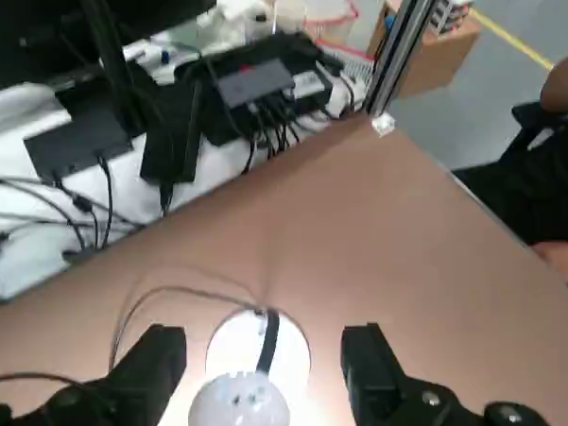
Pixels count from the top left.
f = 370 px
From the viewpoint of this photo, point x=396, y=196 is 658 mm away.
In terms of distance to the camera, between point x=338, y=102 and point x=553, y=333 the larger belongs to point x=338, y=102.
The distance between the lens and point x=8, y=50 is 540 mm.
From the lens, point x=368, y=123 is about 737 mm away.
